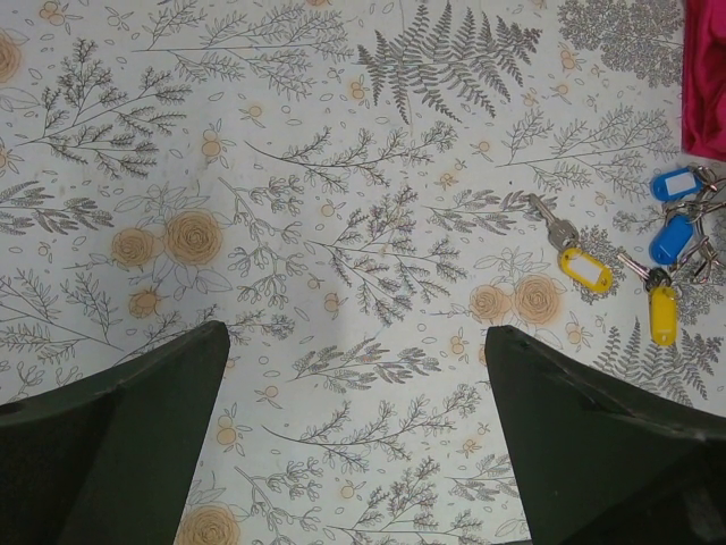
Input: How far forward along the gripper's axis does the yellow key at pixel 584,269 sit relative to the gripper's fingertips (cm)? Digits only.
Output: 14.7
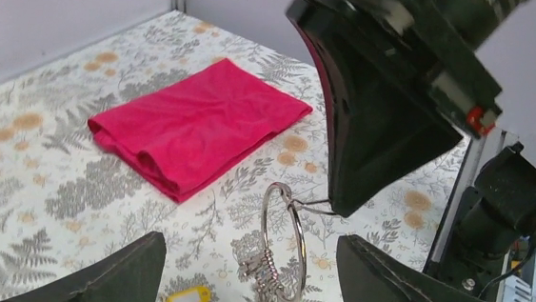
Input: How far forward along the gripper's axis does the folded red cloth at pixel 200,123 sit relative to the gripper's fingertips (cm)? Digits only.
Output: 36.3
